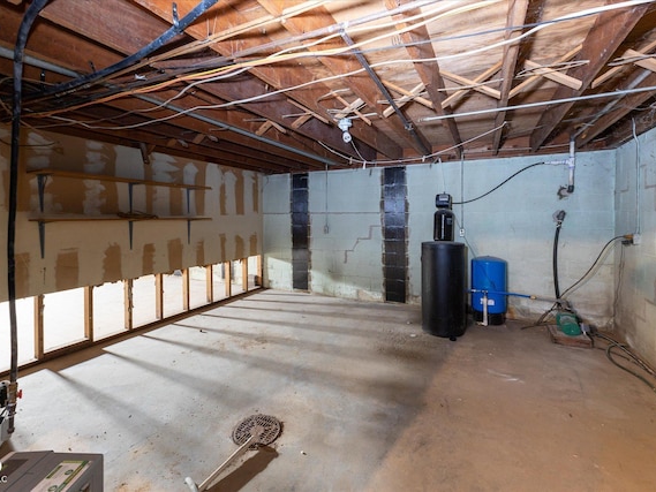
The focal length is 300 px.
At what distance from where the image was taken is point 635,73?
2.09 metres

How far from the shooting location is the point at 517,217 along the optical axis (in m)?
4.25

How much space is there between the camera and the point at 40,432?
6.69 ft

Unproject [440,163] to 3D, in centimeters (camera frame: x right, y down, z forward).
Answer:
(171, -126, 466)

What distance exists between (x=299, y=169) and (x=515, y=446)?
15.7 feet

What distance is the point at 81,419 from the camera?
2.19 metres

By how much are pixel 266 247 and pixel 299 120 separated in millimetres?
3615

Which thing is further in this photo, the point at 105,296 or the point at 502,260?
the point at 105,296

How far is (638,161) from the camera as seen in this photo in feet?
10.4

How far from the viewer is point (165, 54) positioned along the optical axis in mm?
1456

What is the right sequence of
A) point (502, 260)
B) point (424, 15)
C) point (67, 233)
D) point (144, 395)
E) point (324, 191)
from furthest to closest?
point (324, 191)
point (502, 260)
point (67, 233)
point (144, 395)
point (424, 15)

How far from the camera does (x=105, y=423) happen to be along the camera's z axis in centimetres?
216

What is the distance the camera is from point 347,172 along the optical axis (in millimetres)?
5270

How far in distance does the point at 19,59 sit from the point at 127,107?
3.47 ft

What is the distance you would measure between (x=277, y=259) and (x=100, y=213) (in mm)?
3147

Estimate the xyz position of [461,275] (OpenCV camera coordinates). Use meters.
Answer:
(1.60, 0.36, 3.70)

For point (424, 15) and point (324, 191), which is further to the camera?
point (324, 191)

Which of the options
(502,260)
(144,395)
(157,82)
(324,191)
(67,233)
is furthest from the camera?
(324,191)

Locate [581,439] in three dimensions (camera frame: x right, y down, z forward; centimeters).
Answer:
(163, 125, 200)

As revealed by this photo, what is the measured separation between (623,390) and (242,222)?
521cm

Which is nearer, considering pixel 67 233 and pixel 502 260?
pixel 67 233

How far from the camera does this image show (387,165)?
16.3 ft

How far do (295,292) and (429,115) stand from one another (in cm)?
391
